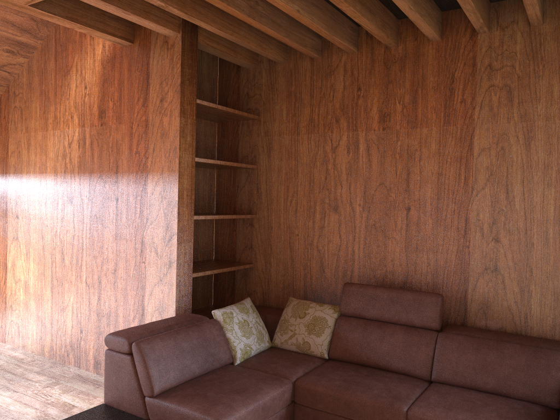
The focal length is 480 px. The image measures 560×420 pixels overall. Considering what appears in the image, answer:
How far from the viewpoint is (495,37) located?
2.83m

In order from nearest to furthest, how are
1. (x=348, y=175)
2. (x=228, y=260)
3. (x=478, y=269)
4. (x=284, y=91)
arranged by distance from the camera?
(x=478, y=269) → (x=348, y=175) → (x=284, y=91) → (x=228, y=260)

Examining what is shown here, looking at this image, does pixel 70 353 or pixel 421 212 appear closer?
pixel 421 212

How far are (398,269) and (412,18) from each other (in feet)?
4.98

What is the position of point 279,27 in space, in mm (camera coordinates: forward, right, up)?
(2972, -54, 1135)

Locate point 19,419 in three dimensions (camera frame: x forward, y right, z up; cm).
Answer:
(274, -152, -117)

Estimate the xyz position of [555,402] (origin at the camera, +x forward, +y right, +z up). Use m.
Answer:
(2.33, 1.29, -0.91)

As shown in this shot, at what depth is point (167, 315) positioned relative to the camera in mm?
3085

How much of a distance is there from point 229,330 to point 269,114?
1.65 metres

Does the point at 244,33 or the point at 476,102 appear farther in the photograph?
the point at 244,33

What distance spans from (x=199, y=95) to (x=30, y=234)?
5.76ft

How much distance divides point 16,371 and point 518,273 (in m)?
3.44

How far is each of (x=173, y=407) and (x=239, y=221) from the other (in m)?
1.78

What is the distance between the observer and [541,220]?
2708mm

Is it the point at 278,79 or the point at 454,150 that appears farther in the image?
the point at 278,79

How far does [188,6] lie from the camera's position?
106 inches

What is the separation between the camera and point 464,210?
115 inches

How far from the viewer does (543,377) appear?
2.39 m

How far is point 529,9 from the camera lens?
2489 mm

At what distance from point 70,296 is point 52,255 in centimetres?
37

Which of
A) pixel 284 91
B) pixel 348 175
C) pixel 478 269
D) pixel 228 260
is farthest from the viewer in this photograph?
pixel 228 260

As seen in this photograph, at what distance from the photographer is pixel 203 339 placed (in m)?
2.72

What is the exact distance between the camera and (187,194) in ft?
10.2
